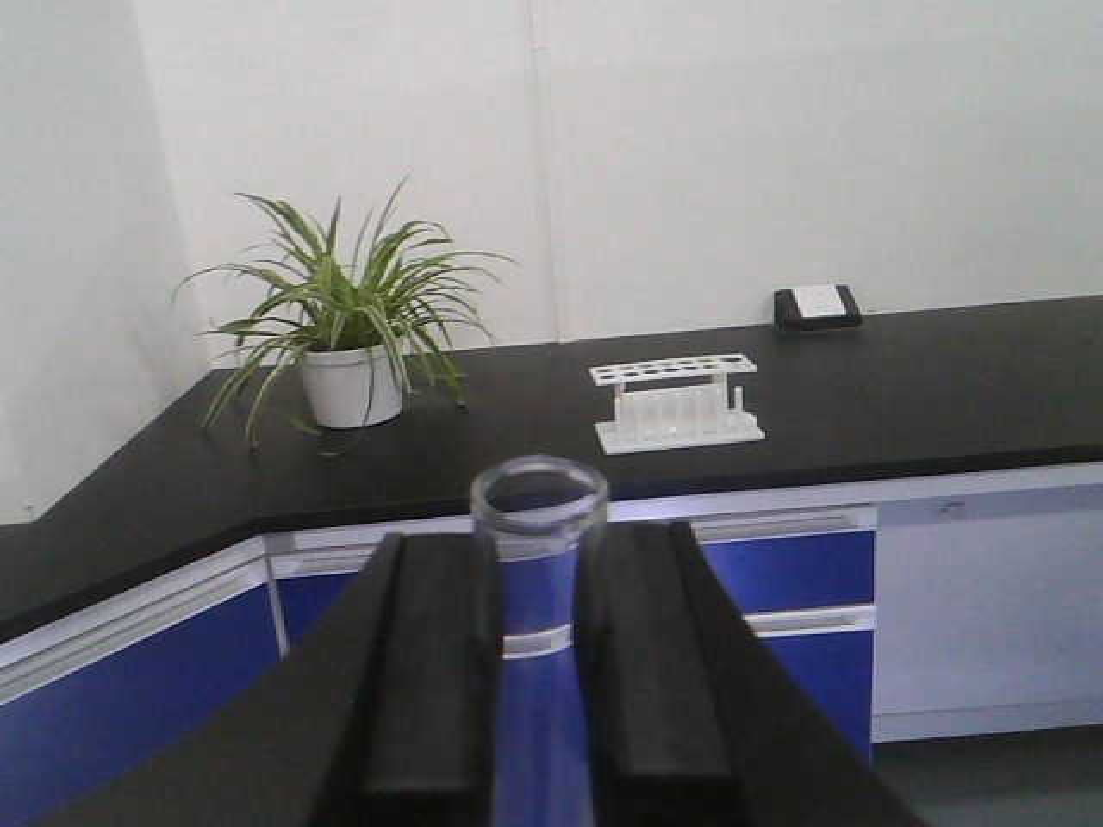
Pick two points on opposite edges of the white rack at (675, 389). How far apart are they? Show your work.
Actual span ~ 12.3 cm
Endpoints: (672, 358), (681, 447)
Span in the image = sqrt((681 - 672)**2 + (447 - 358)**2) = 89 px
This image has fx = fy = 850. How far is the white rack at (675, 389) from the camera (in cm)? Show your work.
Depth = focal length * actual span / span in the image = 850 * 12.3 / 89 = 117.5 cm
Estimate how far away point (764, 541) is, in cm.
109.9
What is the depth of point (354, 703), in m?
0.075
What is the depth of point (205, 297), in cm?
169.3
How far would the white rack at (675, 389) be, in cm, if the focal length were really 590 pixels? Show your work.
Depth = focal length * actual span / span in the image = 590 * 12.3 / 89 = 81.5 cm
